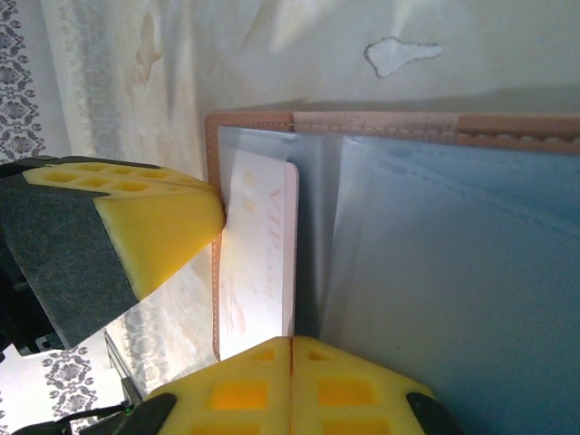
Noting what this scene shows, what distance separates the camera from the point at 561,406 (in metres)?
0.052

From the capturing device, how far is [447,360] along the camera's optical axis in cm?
6.7

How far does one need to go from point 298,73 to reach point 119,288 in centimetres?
8.3

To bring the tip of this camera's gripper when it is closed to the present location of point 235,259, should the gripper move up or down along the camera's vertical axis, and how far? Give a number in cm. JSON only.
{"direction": "up", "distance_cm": 2.2}

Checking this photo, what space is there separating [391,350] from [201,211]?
75mm

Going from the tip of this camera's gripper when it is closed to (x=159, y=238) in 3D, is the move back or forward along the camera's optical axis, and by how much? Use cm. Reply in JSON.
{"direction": "forward", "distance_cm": 1.9}

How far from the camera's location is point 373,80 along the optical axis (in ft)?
0.234

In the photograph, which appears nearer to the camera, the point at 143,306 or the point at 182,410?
the point at 182,410

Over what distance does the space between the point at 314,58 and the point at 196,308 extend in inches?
5.80

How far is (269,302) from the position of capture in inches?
4.22

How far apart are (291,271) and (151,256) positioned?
47 millimetres

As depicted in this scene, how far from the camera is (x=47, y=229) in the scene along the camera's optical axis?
0.338 ft

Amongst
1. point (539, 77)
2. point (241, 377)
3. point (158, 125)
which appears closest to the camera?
point (539, 77)

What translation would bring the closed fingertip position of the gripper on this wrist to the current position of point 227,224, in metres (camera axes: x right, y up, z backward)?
(-0.023, 0.034, -0.035)

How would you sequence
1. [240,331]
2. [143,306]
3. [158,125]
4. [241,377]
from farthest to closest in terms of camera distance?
1. [143,306]
2. [158,125]
3. [240,331]
4. [241,377]

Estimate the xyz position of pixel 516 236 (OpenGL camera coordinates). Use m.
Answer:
(0.034, -0.002, -0.053)

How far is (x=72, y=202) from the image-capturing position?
3.98 inches

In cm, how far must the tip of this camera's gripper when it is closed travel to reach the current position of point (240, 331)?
4.2

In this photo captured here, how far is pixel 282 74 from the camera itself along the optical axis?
0.313ft

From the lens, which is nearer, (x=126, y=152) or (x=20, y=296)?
(x=20, y=296)

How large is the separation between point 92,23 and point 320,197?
297mm

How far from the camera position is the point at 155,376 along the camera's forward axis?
0.321 meters

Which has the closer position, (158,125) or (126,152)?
(158,125)

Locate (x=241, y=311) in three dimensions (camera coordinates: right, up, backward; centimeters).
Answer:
(-1.7, -3.2, -12.8)

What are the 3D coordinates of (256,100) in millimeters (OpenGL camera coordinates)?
(-10, 37, -108)

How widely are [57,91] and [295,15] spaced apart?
2.403 ft

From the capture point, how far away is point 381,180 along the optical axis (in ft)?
0.237
